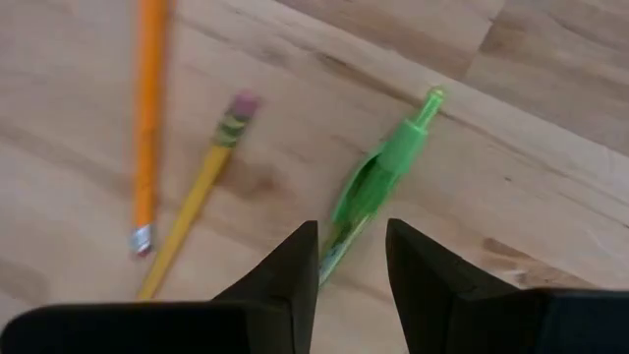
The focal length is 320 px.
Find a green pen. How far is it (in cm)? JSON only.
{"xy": [378, 177], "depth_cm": 11.1}
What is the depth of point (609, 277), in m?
0.113
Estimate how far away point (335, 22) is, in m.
0.097
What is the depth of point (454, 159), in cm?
10.7
